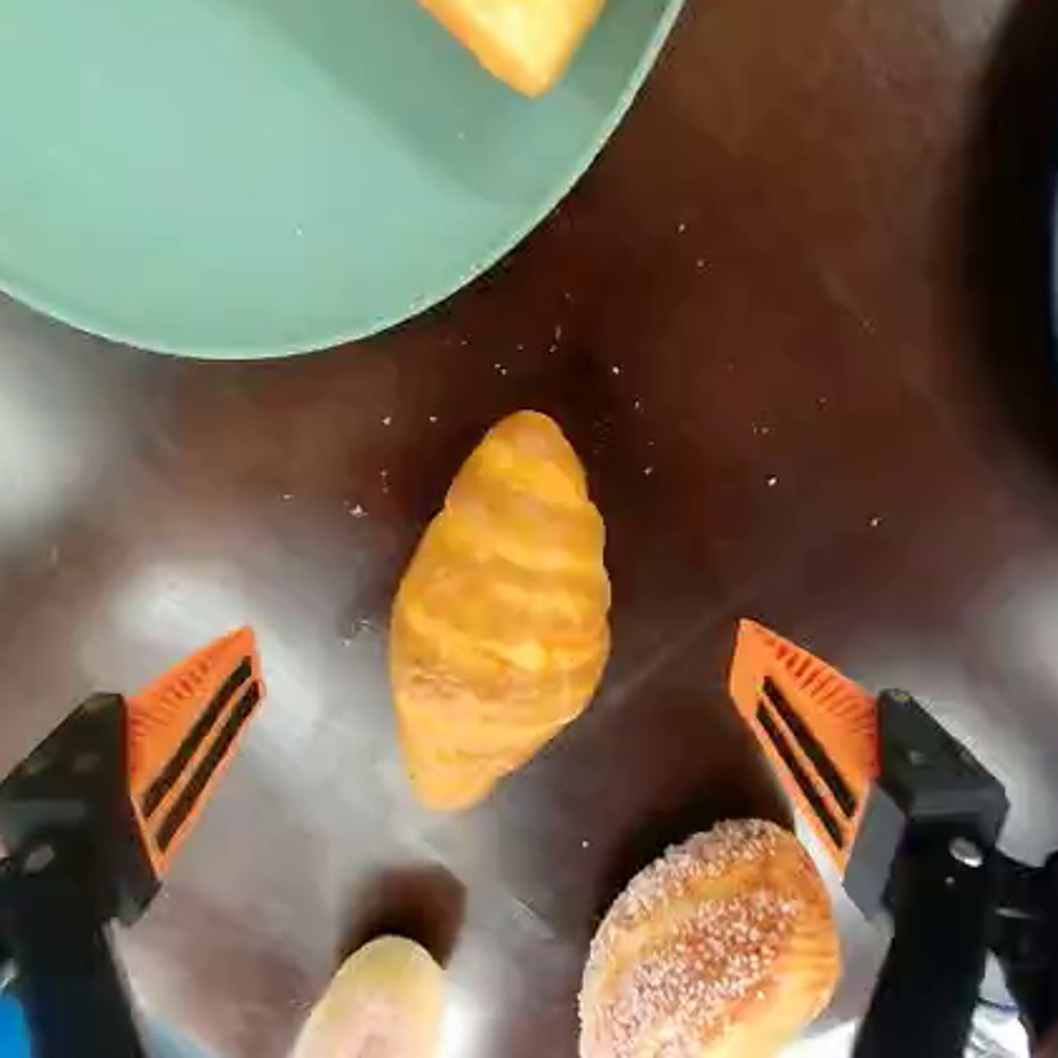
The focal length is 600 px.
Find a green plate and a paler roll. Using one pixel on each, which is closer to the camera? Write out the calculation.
Green plate: pixel (174, 194), depth ≈ 16.7 cm
Paler roll: pixel (368, 1026), depth ≈ 24.2 cm
Depths: 16.7 < 24.2
Closer to the camera: green plate
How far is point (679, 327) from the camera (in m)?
0.17
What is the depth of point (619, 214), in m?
0.17
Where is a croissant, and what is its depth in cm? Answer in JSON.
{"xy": [503, 611], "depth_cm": 16.8}
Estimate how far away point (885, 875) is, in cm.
11.2
